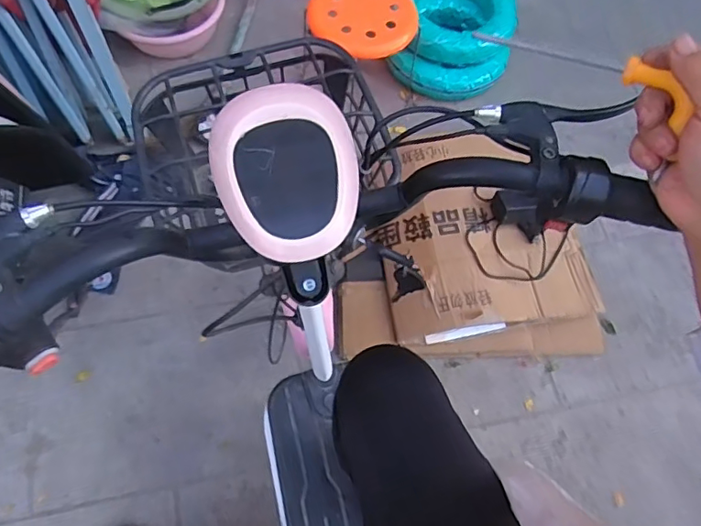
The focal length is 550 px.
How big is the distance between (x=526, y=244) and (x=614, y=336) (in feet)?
1.093

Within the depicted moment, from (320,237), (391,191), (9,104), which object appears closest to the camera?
(320,237)

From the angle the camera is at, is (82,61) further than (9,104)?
Yes

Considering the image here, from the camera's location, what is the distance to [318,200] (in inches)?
14.99

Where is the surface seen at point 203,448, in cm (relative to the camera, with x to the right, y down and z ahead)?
(-33.2, 42.0, 125.9)

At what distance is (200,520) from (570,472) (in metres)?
0.839

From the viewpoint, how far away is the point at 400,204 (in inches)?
17.95

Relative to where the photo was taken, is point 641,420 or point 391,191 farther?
point 641,420

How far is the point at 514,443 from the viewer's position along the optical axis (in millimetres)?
1303

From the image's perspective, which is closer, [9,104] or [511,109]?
[511,109]

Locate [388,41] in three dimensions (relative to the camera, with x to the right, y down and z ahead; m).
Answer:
(0.101, -0.579, 1.411)

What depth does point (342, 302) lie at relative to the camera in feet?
4.463

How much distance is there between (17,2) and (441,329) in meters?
1.144

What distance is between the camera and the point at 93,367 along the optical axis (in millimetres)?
1305

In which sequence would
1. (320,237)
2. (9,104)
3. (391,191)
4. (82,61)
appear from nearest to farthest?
(320,237) < (391,191) < (9,104) < (82,61)

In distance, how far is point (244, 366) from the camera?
4.354 feet

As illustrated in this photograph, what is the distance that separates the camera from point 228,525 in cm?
120.0

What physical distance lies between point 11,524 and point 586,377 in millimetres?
1326

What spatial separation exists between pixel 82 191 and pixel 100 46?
1.276ft

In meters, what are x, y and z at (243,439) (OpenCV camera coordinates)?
(-0.244, 0.401, 1.262)

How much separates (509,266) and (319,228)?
1031 millimetres

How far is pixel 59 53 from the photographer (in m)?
1.289

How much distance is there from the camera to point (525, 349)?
1360mm
